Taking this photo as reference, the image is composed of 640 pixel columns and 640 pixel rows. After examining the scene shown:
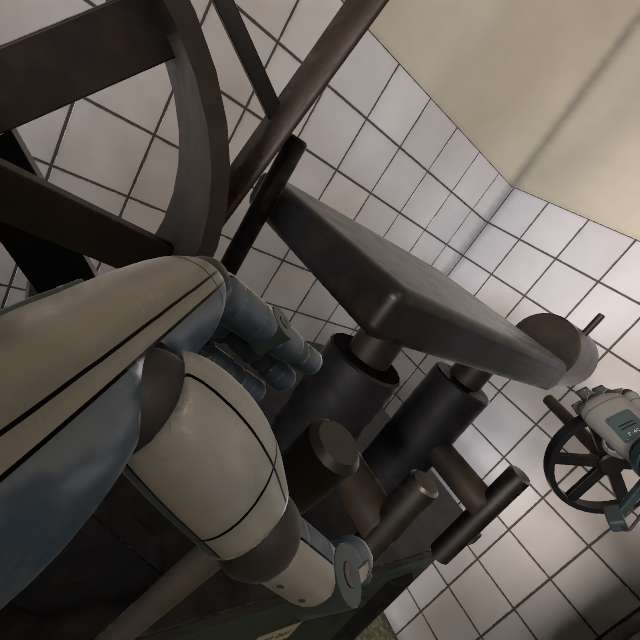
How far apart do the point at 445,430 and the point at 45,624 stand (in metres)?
0.55

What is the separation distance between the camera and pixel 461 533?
618mm

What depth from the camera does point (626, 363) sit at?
1.11 meters

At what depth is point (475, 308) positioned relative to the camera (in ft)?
1.92

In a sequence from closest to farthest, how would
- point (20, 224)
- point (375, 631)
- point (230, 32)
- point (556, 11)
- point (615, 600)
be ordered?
point (20, 224) < point (230, 32) < point (615, 600) < point (556, 11) < point (375, 631)

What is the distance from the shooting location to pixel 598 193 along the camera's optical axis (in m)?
1.26

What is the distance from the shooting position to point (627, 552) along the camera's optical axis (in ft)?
3.34

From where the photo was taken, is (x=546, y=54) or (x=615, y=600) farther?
(x=546, y=54)

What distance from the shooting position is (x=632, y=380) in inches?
42.84

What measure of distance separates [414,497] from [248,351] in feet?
1.02

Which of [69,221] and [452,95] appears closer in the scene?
[69,221]

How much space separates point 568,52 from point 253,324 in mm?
1599

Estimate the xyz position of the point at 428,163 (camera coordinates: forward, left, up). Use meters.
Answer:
(1.236, -0.338, 0.488)

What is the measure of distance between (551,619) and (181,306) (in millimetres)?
1471

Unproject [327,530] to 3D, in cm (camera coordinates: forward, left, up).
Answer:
(60.7, -1.1, -32.2)

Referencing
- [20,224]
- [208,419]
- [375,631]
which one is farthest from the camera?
[375,631]

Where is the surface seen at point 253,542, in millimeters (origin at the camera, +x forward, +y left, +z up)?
(88, 15, -50)

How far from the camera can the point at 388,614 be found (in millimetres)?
1449

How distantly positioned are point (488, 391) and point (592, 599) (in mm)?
602

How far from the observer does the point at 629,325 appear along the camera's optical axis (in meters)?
1.12

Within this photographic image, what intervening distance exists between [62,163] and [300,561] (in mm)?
958

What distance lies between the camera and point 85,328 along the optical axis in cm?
7.0
